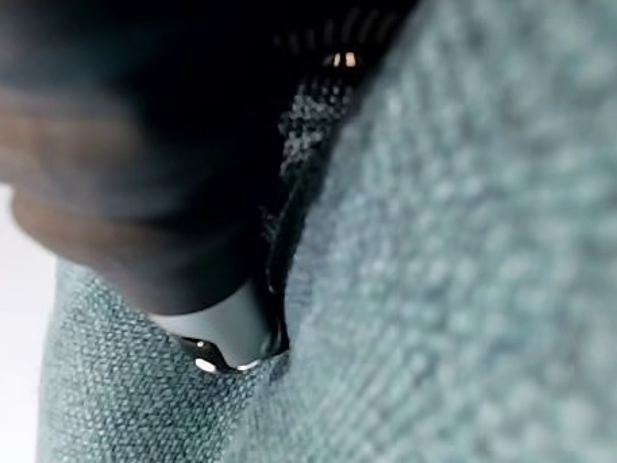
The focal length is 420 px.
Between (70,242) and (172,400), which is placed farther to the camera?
(172,400)

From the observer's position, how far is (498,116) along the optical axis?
0.179 feet

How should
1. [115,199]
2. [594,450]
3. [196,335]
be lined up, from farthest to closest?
1. [196,335]
2. [115,199]
3. [594,450]

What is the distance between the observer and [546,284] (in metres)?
0.045

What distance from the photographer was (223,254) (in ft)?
0.255

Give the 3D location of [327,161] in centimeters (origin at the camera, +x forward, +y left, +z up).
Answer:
(8.5, -0.4, 1.4)

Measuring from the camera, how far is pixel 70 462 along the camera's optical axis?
0.355 feet

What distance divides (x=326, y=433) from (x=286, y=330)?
1.12 inches

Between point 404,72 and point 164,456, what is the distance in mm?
102

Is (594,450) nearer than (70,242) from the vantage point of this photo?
Yes

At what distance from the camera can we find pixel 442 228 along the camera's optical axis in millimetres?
58

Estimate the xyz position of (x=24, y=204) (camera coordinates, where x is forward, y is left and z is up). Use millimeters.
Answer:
(67, 45, 4)

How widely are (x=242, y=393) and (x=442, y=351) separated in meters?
0.064

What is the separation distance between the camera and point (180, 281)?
7.8cm

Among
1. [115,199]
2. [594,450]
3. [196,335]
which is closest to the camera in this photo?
[594,450]

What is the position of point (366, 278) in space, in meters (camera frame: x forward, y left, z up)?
(0.068, -0.009, -0.008)

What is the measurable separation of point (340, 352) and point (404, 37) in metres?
0.050

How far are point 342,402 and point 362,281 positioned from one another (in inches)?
0.80

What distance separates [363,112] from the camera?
0.246 feet

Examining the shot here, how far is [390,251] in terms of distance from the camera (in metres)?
0.065

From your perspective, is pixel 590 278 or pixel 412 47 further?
pixel 412 47

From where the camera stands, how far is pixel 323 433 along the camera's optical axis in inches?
2.78

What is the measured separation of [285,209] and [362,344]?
3.9cm
